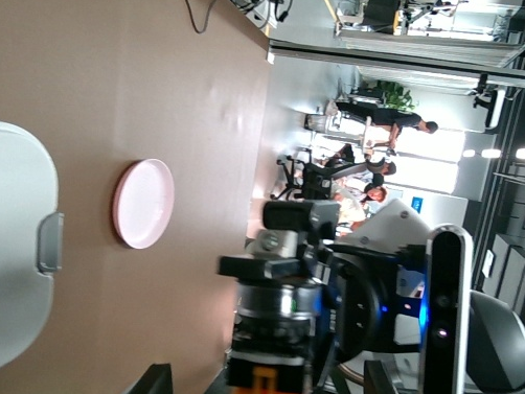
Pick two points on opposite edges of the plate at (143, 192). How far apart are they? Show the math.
Physical span ≈ 18.5 cm
Opposite edges: (143, 160), (143, 248)
Span in the image = 248 - 160 = 88 px
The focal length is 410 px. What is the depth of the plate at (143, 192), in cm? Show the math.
Distance from the camera = focal length * physical span / span in the image = 410 * 18.5 / 88 = 86.2 cm
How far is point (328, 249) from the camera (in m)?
0.260
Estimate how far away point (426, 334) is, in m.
0.222
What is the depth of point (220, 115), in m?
1.126
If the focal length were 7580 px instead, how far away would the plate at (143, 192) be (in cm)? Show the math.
Distance from the camera = focal length * physical span / span in the image = 7580 * 18.5 / 88 = 1593.5 cm
